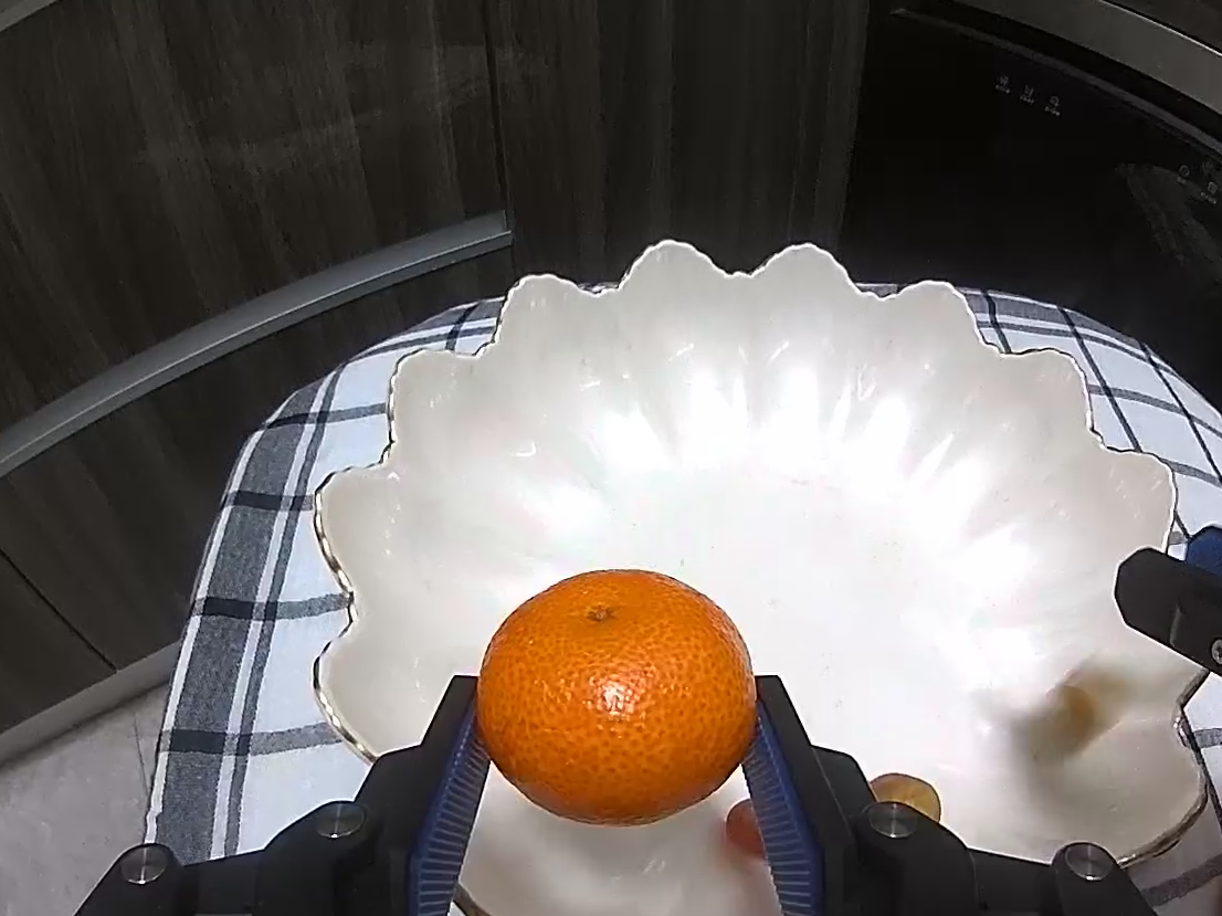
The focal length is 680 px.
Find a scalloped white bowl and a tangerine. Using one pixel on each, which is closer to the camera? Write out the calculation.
Scalloped white bowl: pixel (843, 386), depth ≈ 28.0 cm
Tangerine: pixel (615, 712), depth ≈ 9.4 cm
Comparison: 9.4 < 28.0
Closer: tangerine
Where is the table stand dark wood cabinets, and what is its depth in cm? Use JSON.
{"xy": [179, 155], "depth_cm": 37.1}
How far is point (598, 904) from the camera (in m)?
0.14
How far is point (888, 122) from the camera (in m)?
0.58
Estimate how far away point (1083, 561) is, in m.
0.21
